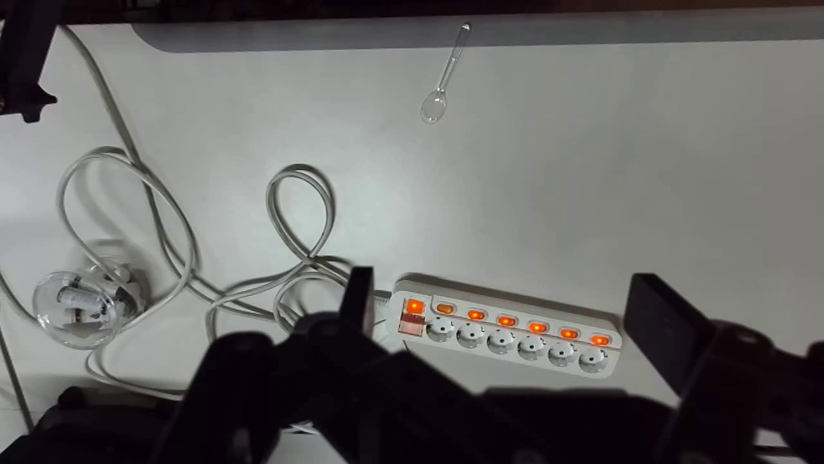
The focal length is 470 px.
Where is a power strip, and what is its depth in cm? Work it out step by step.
Pixel: (473, 323)
Endpoints: (389, 304), (620, 349)
Size in pixels = sqrt((620 - 389)^2 + (349 - 304)^2) = 235 px
Real size ≈ 31.4 cm
Depth = focal length * real size / size in pixels = 470 * 31.4 / 235 = 62.8 cm
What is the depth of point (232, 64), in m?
0.576
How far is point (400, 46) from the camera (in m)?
0.550
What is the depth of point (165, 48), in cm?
57.4
